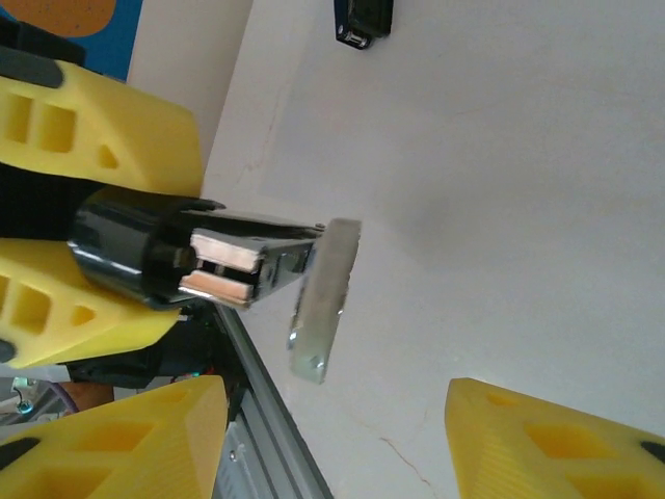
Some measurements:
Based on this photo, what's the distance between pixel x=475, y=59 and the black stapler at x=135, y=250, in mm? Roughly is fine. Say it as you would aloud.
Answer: two hundred eleven millimetres
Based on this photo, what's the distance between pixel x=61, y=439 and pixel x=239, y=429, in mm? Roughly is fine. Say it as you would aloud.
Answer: three hundred seventy-one millimetres
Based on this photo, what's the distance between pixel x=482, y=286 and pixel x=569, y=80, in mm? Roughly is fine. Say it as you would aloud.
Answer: ninety-nine millimetres
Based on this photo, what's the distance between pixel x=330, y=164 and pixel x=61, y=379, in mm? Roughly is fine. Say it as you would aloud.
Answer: three hundred seventeen millimetres
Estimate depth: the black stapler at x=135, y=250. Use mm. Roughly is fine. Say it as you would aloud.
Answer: eighty-two millimetres
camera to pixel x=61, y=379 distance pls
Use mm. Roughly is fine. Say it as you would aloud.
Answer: three hundred seventy-six millimetres
